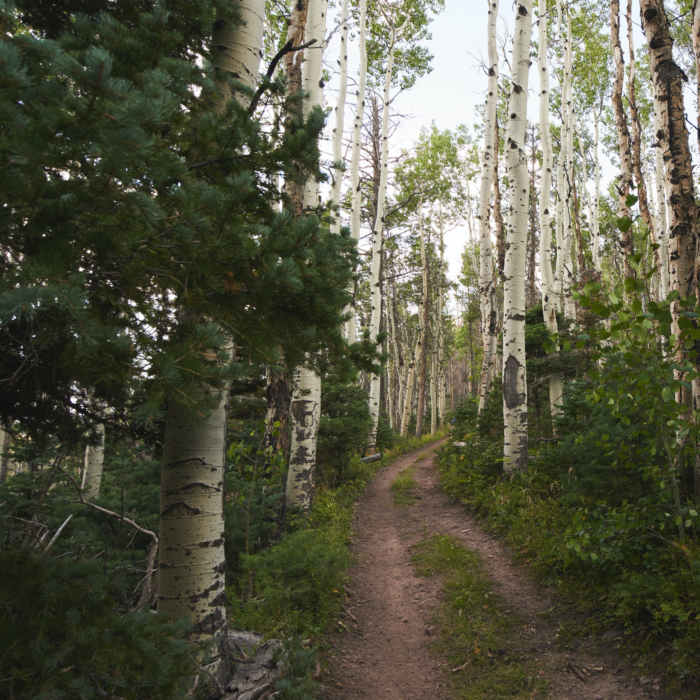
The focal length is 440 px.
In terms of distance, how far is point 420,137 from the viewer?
63.5ft

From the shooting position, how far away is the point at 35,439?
2336mm

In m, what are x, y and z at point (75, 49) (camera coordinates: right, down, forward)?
(-0.97, -1.06, 1.54)

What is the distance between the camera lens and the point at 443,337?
101 feet

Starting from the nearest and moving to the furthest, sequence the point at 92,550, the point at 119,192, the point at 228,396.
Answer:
the point at 119,192 < the point at 228,396 < the point at 92,550

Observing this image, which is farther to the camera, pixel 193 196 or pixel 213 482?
pixel 213 482

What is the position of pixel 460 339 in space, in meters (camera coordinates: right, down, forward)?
(9.17, -0.87, 36.06)

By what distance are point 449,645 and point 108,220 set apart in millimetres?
4377

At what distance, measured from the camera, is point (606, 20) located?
16172 mm

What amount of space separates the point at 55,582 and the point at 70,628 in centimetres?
16

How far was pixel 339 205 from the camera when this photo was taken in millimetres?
2799

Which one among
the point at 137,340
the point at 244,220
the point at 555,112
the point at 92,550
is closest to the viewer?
the point at 137,340

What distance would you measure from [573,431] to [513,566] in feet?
6.97

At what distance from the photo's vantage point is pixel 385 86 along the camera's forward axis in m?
13.4

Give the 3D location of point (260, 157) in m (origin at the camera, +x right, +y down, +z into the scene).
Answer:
(-0.42, -0.91, 2.06)

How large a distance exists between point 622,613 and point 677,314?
100 inches

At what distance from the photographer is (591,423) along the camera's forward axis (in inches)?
228

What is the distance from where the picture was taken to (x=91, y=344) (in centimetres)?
118

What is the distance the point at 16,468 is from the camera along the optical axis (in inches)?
588

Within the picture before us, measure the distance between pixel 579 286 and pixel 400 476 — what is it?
26.9ft

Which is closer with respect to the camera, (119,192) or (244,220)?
(119,192)

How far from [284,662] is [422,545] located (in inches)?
155

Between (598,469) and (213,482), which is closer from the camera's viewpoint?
(213,482)
